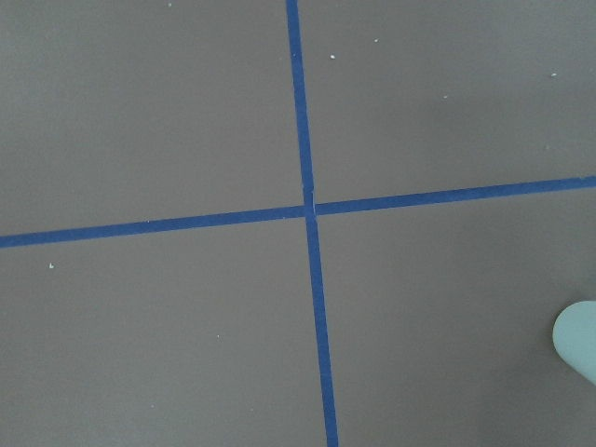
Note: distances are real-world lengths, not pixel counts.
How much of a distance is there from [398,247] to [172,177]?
0.691 ft

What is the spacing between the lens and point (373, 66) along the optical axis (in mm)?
389

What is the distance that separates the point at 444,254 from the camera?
385 mm

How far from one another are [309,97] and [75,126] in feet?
0.695

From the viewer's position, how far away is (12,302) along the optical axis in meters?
0.384

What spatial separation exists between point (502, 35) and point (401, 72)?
0.321 ft

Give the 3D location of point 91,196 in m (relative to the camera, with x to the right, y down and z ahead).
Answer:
(-0.184, -0.026, 0.387)

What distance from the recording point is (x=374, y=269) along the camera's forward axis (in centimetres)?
38.5

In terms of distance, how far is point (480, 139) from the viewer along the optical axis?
388mm

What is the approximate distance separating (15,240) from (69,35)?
191mm

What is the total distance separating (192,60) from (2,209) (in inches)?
8.54

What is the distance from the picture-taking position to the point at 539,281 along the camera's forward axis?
385 mm

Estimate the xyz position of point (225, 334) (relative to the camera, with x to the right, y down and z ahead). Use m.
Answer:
(-0.064, 0.097, 0.383)

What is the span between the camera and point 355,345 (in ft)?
1.256

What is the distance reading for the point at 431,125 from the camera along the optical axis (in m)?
0.388

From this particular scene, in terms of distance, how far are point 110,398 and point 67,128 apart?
24.3 centimetres

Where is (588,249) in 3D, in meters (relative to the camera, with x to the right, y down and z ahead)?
(0.260, 0.021, 0.386)

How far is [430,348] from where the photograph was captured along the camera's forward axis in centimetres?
38.3
